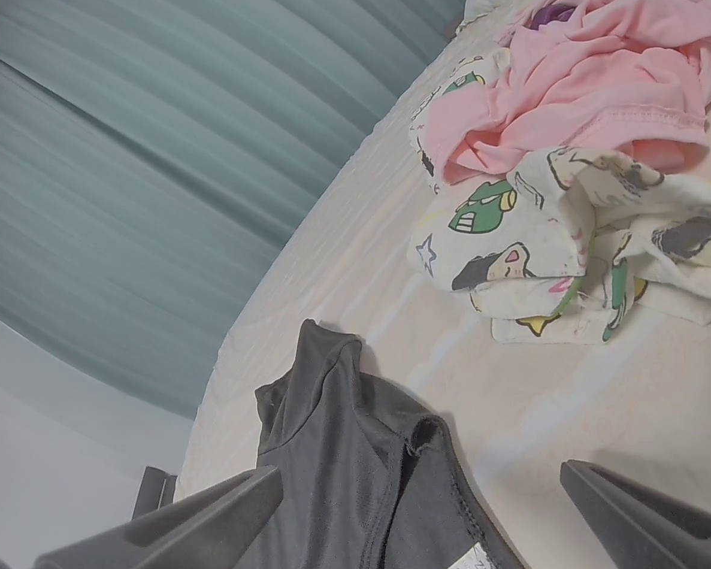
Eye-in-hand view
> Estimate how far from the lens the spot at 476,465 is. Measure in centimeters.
Roughly 12.1cm
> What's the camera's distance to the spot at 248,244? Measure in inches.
Roughly 62.8in
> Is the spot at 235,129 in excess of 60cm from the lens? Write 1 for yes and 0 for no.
1
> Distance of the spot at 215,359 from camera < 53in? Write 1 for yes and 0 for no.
0
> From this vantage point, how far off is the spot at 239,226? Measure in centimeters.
Roughly 154.6cm
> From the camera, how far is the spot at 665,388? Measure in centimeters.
Roughly 7.0cm
